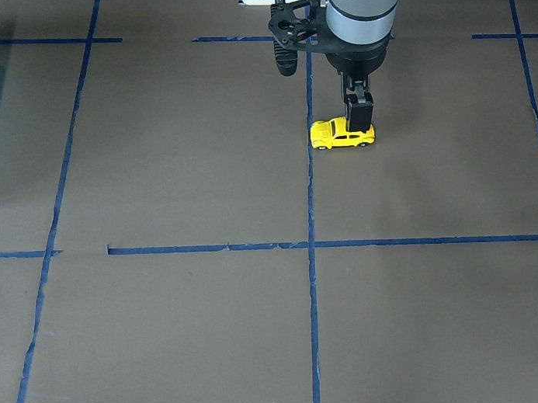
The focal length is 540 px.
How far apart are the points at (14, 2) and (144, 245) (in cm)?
56.5
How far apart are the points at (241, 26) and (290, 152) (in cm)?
28.5
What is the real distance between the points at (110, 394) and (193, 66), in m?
0.550
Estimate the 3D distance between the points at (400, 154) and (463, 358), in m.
0.337
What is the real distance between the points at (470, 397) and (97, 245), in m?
0.595
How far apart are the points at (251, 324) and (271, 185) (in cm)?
22.1
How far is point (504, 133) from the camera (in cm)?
92.8
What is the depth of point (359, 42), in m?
0.574
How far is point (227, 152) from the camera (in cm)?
88.9
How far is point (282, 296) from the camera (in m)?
0.804
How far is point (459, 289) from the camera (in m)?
0.815
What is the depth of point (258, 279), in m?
0.808
